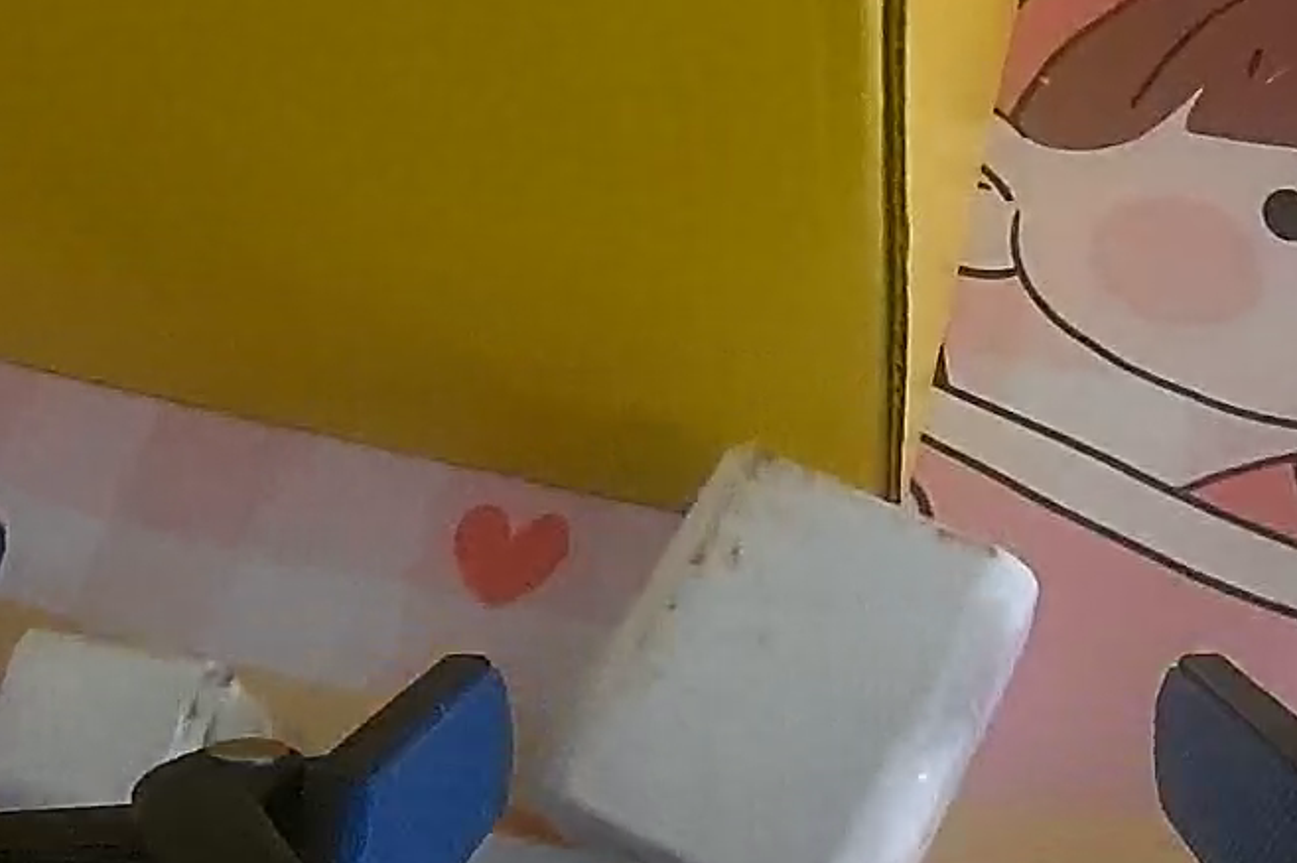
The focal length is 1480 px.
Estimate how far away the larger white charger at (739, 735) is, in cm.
16.9
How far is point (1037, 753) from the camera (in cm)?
18.1
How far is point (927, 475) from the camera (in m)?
0.206
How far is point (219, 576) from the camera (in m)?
0.200
